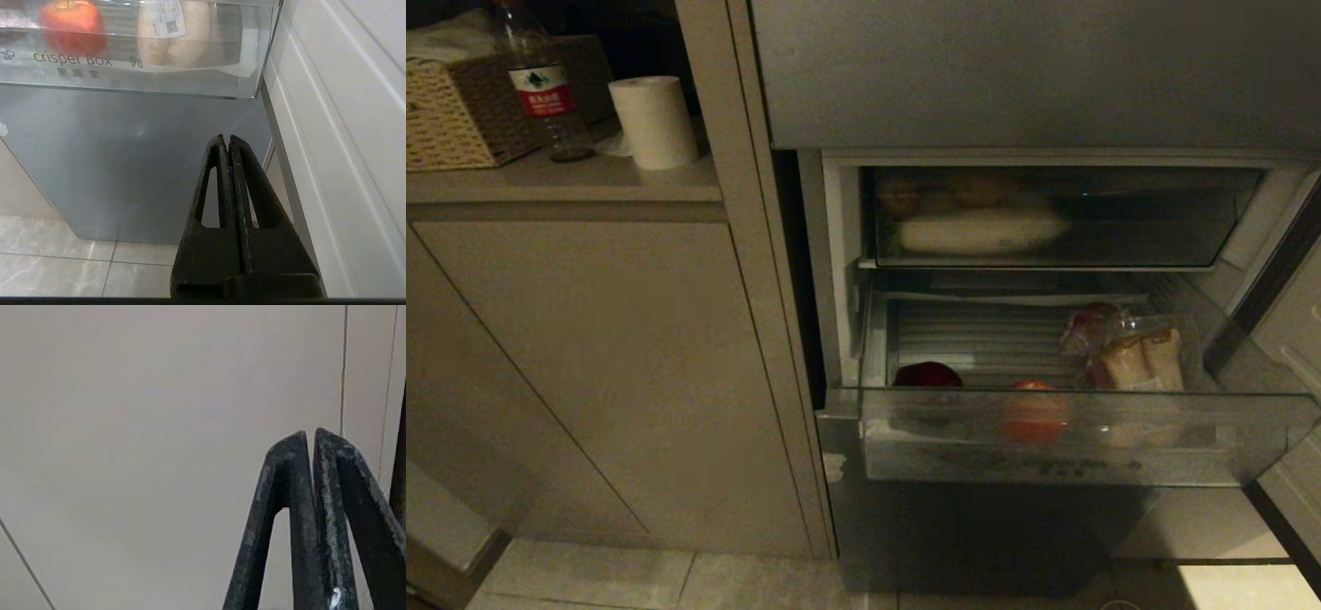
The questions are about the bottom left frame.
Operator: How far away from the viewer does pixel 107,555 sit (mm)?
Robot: about 948mm
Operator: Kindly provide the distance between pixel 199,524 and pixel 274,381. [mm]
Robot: about 271mm
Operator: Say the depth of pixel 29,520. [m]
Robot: about 0.886m
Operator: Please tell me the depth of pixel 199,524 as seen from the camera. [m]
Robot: about 0.896m
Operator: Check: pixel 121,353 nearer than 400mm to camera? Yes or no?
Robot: no
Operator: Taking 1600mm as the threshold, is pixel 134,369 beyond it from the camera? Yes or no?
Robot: no
